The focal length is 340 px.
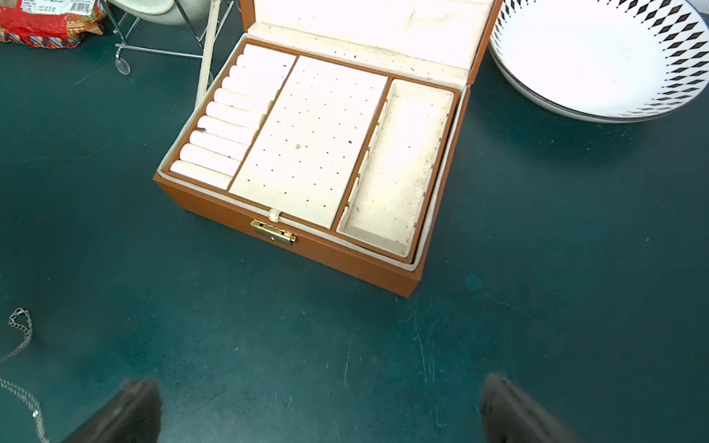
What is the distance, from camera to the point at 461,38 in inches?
12.66

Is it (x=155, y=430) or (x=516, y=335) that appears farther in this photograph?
(x=516, y=335)

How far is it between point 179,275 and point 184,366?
0.07 meters

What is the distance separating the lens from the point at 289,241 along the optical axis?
271 mm

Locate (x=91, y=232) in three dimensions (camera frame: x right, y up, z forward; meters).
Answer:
(-0.264, -0.010, 0.313)

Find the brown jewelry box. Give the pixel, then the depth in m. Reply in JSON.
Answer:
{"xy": [318, 249], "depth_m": 0.282}

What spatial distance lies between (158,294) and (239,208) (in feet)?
0.37

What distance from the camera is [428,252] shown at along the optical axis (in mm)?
324

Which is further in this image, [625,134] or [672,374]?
[625,134]

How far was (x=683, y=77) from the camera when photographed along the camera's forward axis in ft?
1.26

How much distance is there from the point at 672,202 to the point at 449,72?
237mm

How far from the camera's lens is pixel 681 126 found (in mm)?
393

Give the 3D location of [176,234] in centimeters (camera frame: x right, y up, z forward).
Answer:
(-17.6, -1.2, 31.8)

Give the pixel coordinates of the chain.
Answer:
[24,325]

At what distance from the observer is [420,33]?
0.33 metres

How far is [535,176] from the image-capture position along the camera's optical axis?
36.0cm

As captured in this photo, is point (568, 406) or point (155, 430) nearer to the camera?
point (155, 430)

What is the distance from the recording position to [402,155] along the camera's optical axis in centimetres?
30.5

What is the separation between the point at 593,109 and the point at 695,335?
21.0 centimetres
